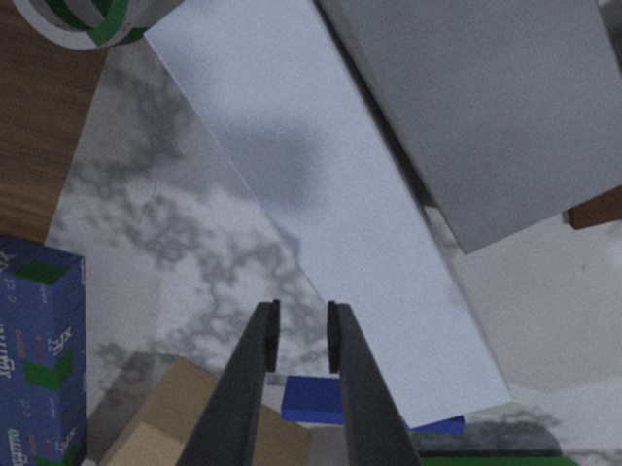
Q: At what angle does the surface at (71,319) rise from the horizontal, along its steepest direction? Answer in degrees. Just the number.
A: 90
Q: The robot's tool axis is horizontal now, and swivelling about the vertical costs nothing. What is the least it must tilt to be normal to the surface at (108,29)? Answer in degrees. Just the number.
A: 90
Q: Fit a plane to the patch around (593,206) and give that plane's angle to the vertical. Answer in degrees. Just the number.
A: 90
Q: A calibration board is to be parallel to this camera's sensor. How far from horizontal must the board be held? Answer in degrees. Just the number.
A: 28
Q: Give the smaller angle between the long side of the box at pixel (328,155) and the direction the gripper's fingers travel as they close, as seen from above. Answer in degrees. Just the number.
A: 58
